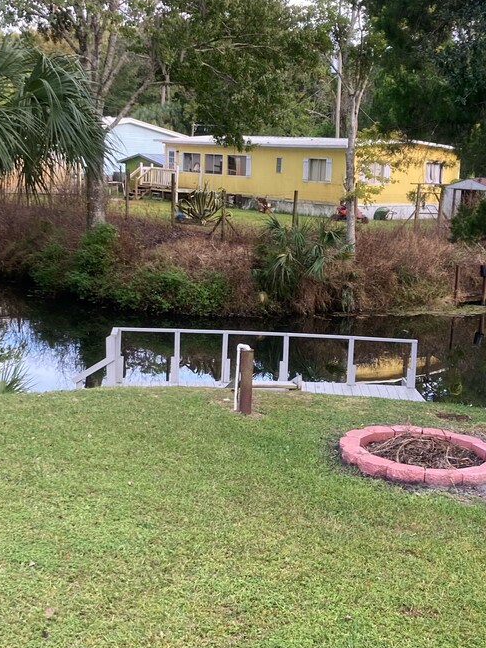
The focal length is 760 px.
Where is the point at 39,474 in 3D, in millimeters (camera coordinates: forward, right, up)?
(5447, -1465, -1084)

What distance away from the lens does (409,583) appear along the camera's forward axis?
398 cm

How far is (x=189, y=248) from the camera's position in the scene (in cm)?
2061

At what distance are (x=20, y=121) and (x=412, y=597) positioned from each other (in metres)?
6.58

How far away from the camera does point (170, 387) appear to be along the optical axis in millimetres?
9223

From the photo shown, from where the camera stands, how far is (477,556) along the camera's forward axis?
14.3ft

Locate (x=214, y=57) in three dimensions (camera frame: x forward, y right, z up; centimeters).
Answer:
(2116, -78, 734)

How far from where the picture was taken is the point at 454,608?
3.74m

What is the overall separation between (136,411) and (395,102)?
600 centimetres

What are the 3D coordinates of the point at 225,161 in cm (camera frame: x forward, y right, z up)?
(3594, -82, 763)

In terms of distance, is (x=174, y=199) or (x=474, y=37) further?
(x=174, y=199)

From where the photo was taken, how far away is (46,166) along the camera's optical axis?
9069 millimetres

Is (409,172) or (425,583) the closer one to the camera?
(425,583)

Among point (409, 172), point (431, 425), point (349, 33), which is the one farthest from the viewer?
point (409, 172)

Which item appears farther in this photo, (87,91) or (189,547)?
(87,91)

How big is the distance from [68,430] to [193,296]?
13.4 metres

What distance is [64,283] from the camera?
844 inches

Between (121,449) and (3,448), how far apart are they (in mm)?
935

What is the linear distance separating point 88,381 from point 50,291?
28.4 feet

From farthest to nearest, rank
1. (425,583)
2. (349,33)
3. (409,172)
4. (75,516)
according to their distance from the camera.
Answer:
(409,172), (349,33), (75,516), (425,583)

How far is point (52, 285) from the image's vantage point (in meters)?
21.7

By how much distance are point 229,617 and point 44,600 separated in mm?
920

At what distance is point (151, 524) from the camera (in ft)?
15.2
